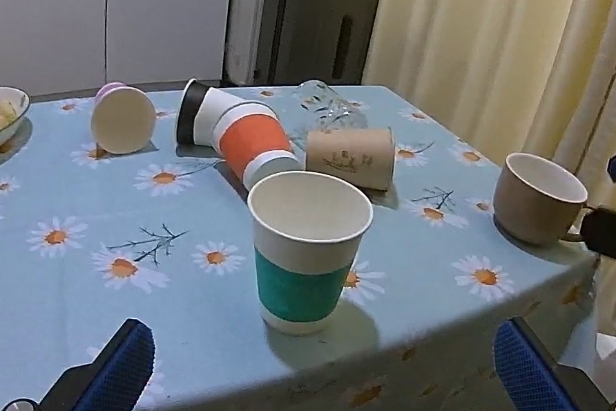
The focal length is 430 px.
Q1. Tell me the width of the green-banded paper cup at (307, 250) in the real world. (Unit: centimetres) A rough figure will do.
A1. 6 centimetres.

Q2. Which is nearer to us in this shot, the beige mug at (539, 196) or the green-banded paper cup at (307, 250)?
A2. The green-banded paper cup.

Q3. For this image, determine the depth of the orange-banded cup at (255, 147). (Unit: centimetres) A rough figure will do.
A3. 39 centimetres.

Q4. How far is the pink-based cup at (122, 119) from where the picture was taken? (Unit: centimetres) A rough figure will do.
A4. 42 centimetres.

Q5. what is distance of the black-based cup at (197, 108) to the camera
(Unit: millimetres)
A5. 438 millimetres.

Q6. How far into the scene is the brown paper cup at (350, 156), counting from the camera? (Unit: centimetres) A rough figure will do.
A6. 42 centimetres.

